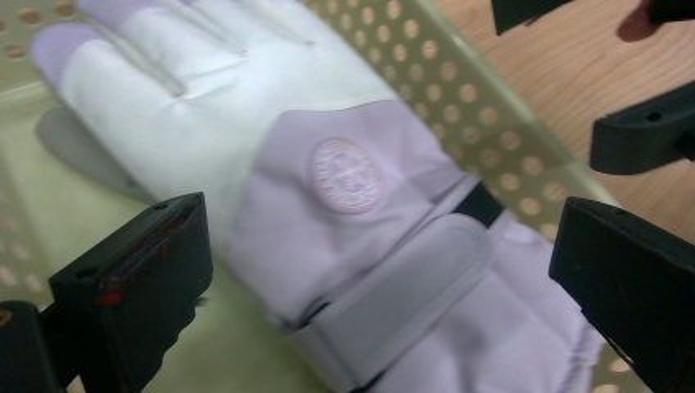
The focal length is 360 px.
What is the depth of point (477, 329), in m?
0.119
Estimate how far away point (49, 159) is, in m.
0.176
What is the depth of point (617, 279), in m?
0.072
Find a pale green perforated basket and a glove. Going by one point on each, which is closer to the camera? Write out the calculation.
Pale green perforated basket: at (230, 356), depth: about 15.8 cm
Glove: at (218, 89), depth: about 12.9 cm
Compare the depths: 12.9 < 15.8
Closer: glove
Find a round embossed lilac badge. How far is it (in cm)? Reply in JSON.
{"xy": [346, 174], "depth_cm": 12.9}
